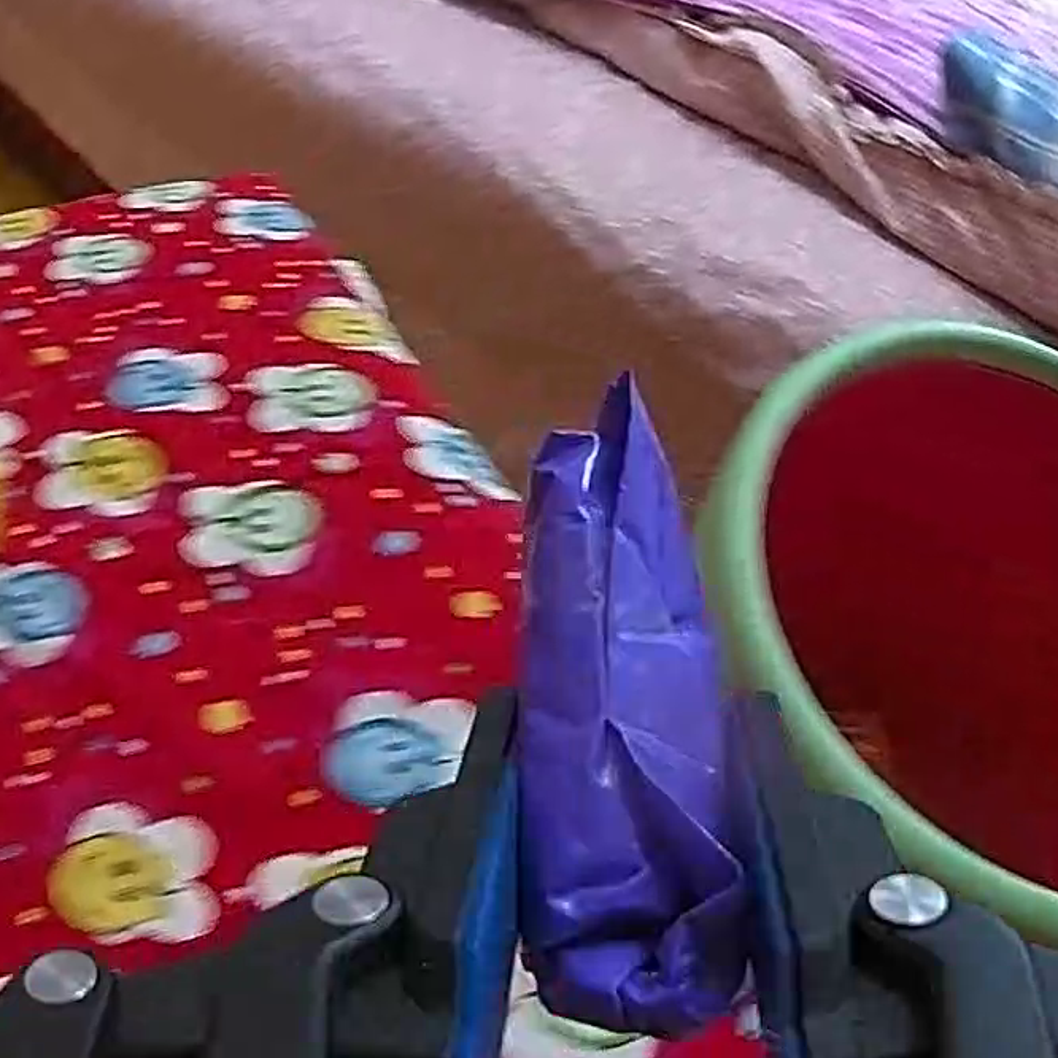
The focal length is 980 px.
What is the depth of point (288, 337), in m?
0.324
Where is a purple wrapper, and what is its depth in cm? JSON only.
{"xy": [640, 831], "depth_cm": 9.3}
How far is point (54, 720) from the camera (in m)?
0.206
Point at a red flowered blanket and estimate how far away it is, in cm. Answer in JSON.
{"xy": [235, 631], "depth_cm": 23.9}
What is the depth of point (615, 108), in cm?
78.1
